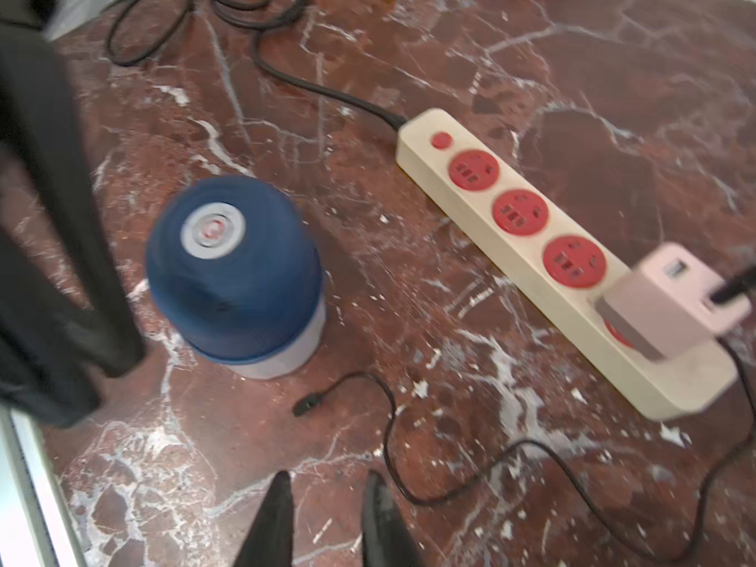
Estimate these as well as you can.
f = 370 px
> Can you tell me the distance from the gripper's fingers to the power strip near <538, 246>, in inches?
8.6 in.
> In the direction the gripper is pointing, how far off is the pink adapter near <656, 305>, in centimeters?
9.4 cm.
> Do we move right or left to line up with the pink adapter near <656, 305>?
Right.
